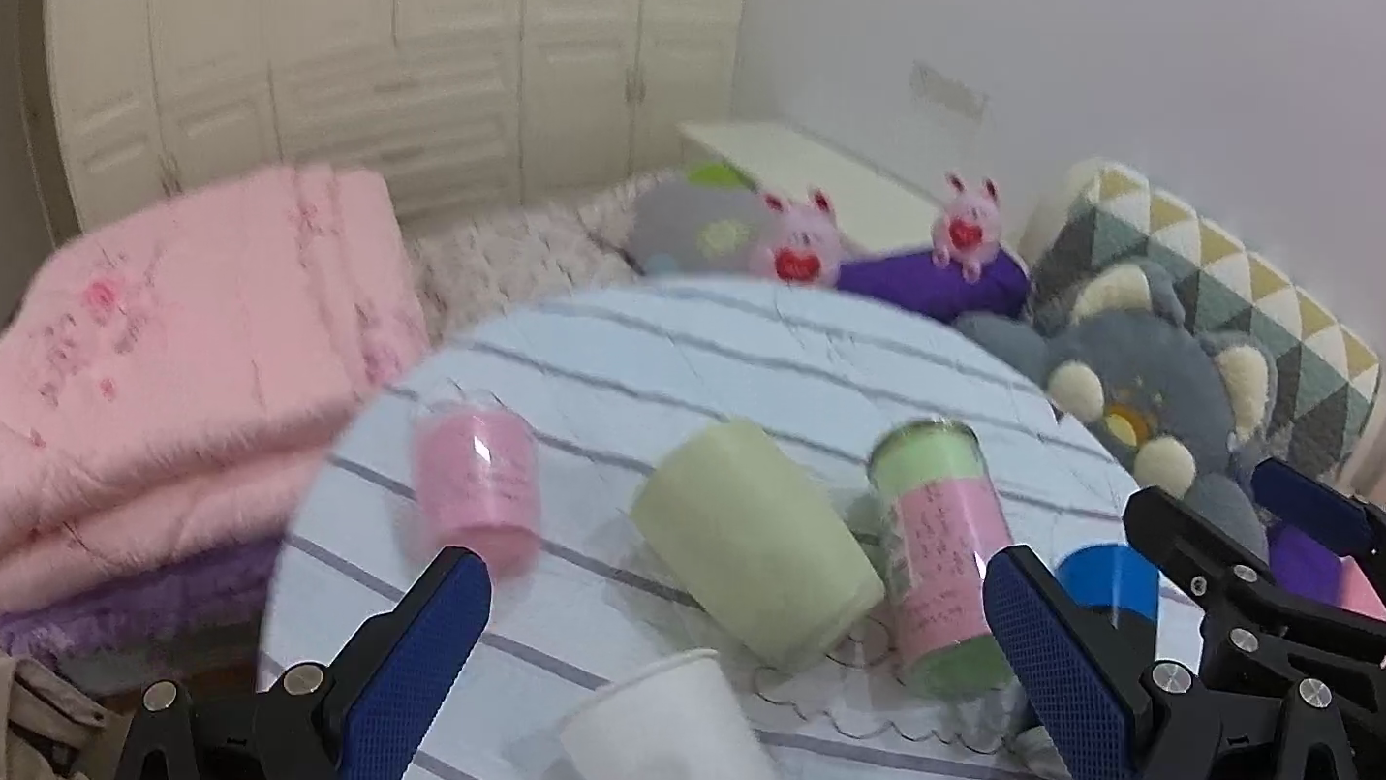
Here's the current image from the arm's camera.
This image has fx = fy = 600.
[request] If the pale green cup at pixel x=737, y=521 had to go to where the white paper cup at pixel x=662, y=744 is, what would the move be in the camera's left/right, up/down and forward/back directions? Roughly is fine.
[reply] 2 centimeters to the left, 6 centimeters down and 8 centimeters back
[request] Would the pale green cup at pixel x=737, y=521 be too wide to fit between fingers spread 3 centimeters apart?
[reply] yes
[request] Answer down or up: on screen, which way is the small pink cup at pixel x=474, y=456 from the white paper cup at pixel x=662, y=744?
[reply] up
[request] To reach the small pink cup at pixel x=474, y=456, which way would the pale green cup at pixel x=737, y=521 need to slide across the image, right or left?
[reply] left
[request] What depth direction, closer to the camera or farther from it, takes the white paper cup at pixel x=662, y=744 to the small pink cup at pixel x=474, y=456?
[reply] farther
